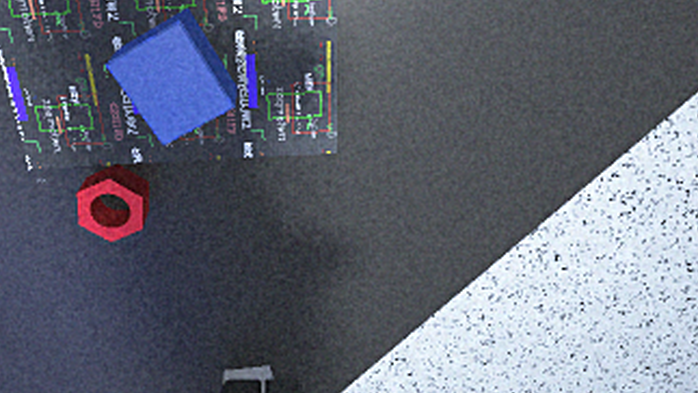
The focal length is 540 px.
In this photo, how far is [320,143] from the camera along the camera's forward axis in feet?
1.015

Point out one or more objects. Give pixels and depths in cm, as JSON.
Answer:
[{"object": "block", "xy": [173, 76], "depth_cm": 24.4}, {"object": "nut", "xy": [109, 217], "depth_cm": 32.5}]

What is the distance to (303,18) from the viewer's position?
0.894 feet

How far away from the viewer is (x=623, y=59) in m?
0.335

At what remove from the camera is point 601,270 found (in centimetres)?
133.7

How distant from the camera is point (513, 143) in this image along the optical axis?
35.3 cm

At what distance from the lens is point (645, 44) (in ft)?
1.091

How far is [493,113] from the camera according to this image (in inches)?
13.39

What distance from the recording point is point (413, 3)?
0.299 m
